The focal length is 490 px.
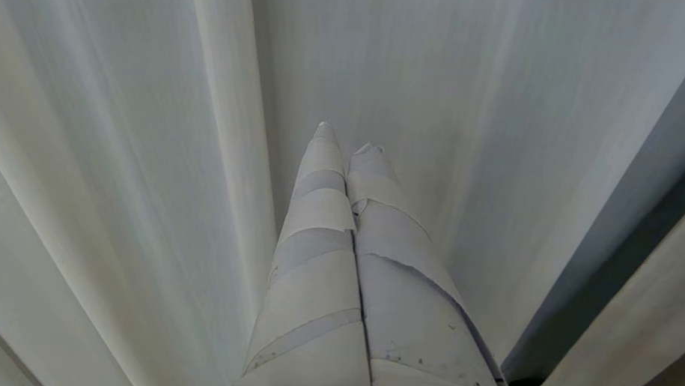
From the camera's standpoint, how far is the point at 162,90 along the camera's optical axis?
317 mm

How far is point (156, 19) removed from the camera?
0.937ft

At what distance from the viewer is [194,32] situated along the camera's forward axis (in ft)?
0.959

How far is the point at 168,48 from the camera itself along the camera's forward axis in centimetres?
29.9

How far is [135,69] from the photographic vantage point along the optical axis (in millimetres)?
305

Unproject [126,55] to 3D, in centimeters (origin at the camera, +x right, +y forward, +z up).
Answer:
(-13.6, 29.7, 8.7)

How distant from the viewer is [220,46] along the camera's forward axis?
295 mm

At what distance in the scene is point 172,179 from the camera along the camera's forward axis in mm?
367

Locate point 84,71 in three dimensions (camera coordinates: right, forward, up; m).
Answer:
(-0.164, 0.297, 0.077)

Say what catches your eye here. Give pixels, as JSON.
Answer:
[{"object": "pleats", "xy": [122, 149]}]

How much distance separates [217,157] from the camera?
0.359 m
